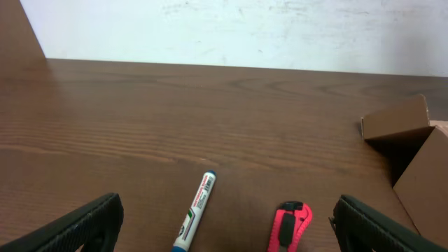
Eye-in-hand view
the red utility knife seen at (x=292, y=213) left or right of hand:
Right
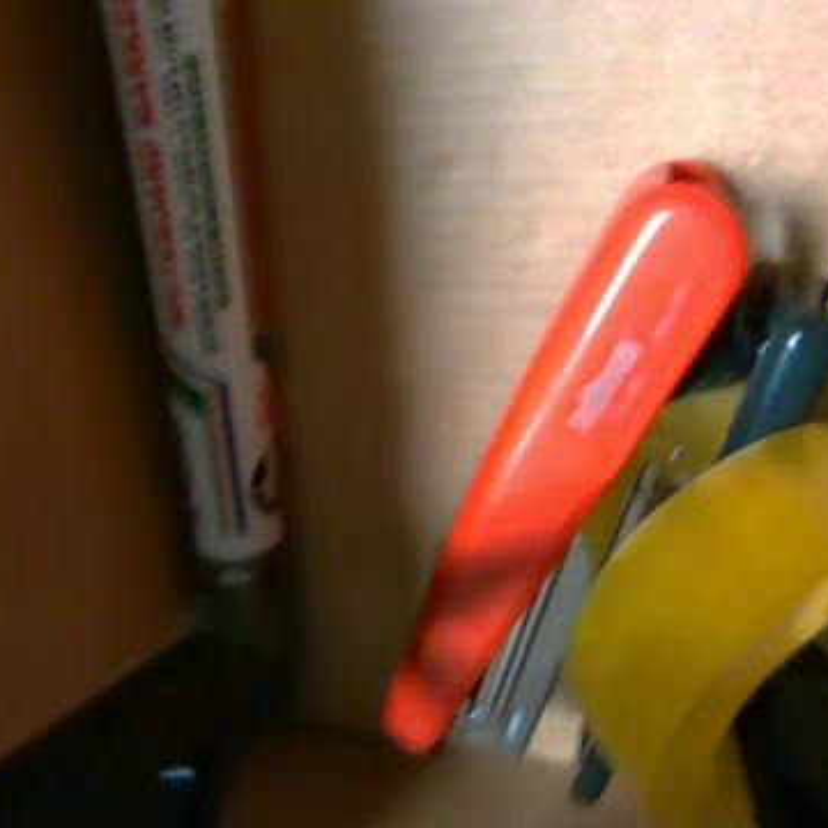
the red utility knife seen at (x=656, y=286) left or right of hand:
Right
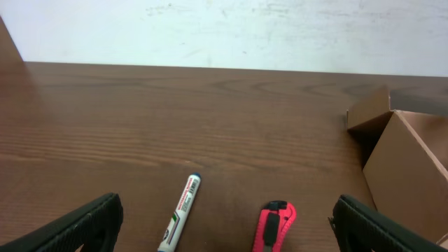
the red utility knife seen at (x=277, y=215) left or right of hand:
Right
